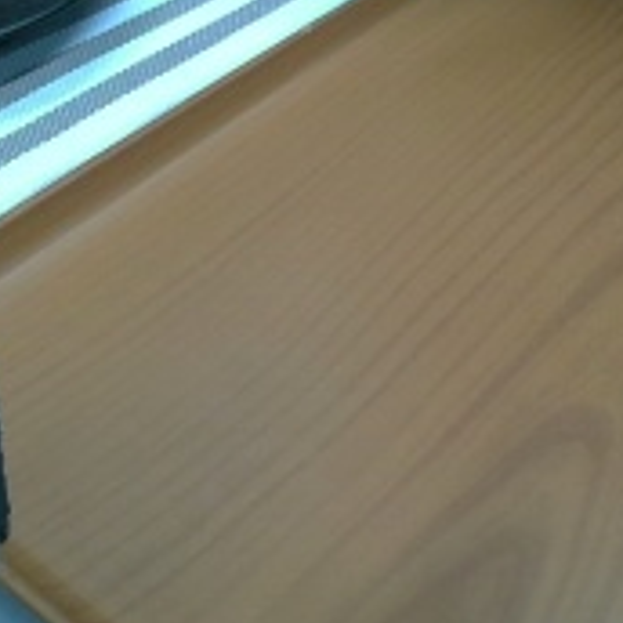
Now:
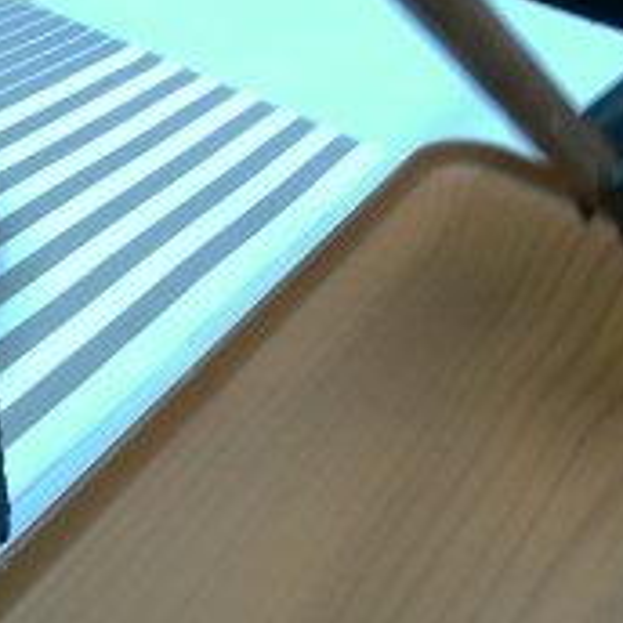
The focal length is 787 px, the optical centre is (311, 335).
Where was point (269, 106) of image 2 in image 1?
out of view
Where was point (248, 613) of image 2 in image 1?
[345, 201]
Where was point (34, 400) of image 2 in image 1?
[156, 62]
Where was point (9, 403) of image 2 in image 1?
[134, 64]
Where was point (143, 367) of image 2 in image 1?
[250, 49]
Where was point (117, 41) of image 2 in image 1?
out of view
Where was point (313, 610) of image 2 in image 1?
[402, 203]
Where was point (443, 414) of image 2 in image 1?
[521, 93]
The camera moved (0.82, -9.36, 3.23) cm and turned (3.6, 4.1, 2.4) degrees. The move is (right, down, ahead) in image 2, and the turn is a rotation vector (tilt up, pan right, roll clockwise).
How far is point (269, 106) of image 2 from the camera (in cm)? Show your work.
Match in image 1: out of view, so can't triangulate
Depth ≈ 37.3 cm
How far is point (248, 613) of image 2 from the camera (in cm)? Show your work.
Match in image 1: (345, 201)
Lens distortion: small
Corrected for the turn = (345, 201) rotated by (-3.6, -4.1, -2.4) degrees = (284, 251)
Shift in y = 251 - 613 = -362 px
Pixels from centre = 251 - 335 = -84 px
Depth = (focal length × move down - pixels from centre × move ahead) / shift = (787 × (-9.36) - (-84) × 3.23) / (-362) = (-7366.32 - (-271.32)) / (-362) = -7095 / (-362) = 19.6 cm
